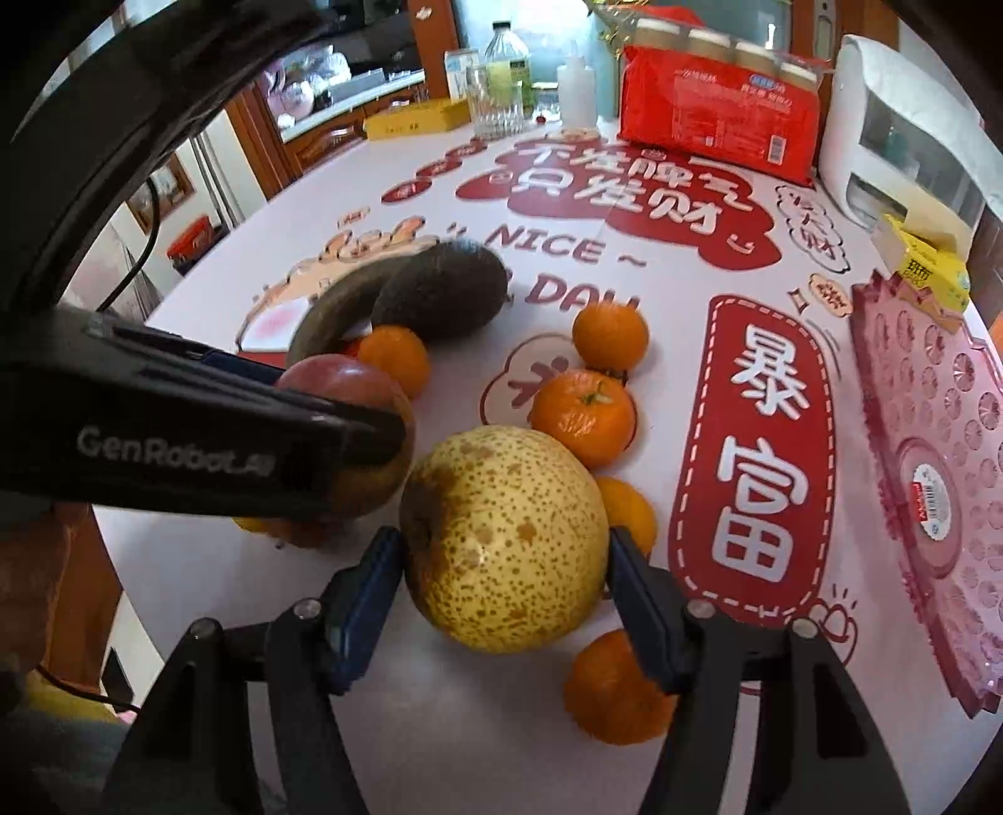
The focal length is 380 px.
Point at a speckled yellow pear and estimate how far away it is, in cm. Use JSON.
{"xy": [503, 516], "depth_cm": 9.3}
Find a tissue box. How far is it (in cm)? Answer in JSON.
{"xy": [440, 114], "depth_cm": 46.1}
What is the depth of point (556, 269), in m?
0.25
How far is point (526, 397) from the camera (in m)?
0.20
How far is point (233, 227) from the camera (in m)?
1.10
